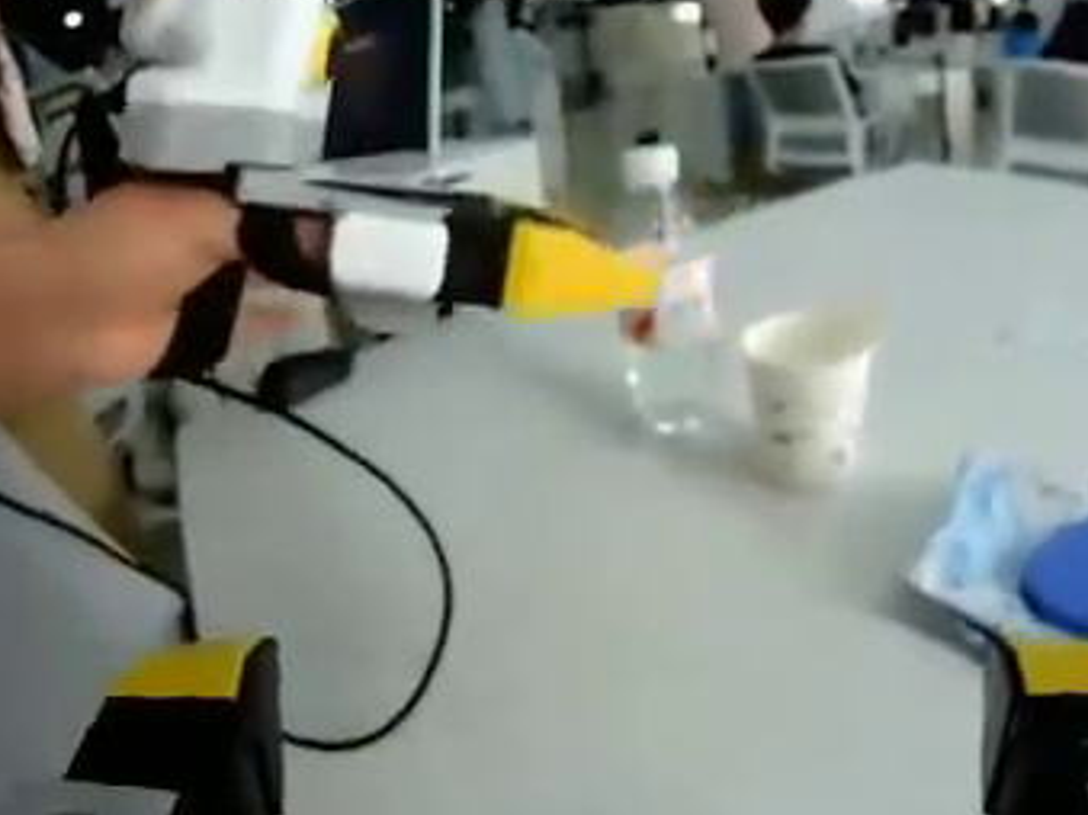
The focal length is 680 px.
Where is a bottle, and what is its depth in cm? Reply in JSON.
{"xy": [675, 338], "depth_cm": 40.1}
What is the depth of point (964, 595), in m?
0.251
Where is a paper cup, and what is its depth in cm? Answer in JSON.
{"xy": [816, 380], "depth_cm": 32.2}
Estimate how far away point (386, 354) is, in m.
0.637
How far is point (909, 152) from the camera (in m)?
3.327
